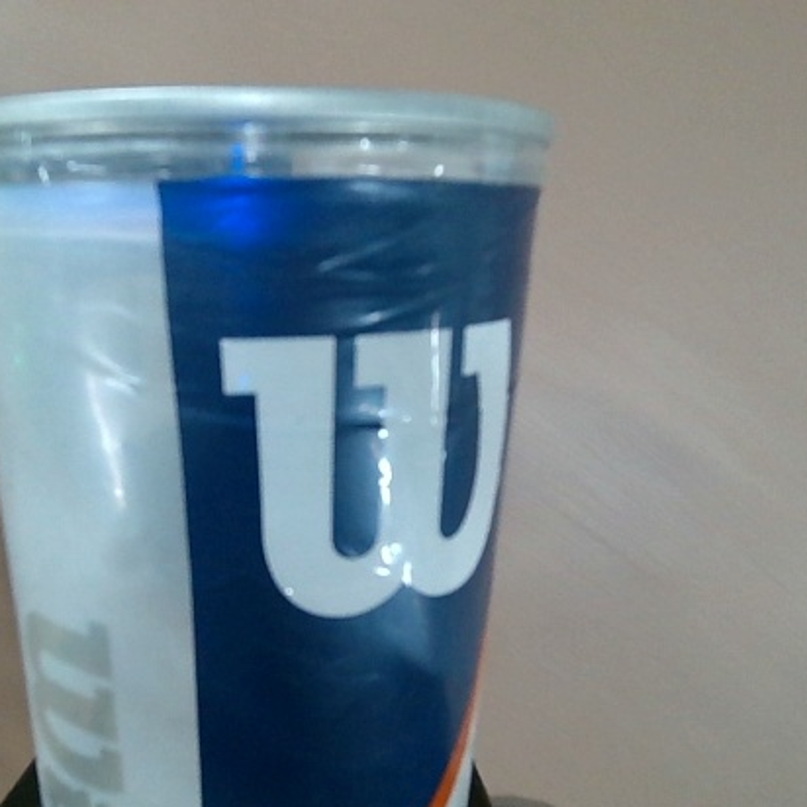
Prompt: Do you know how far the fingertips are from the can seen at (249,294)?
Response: That's about 4.4 in.

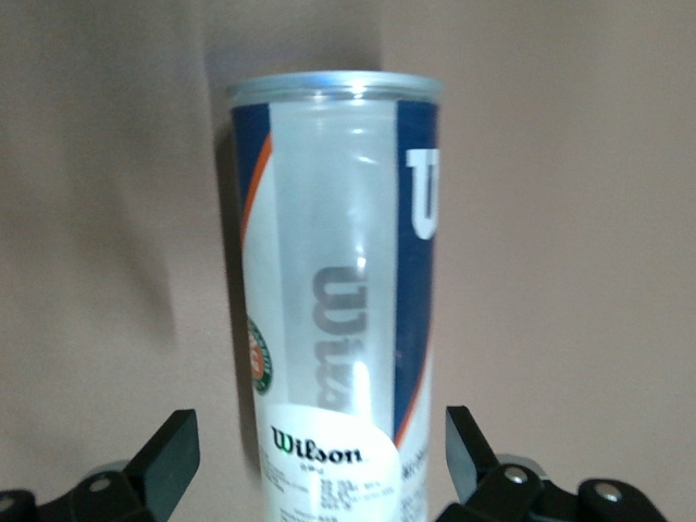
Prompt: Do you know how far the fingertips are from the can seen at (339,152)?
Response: That's about 3.9 in.

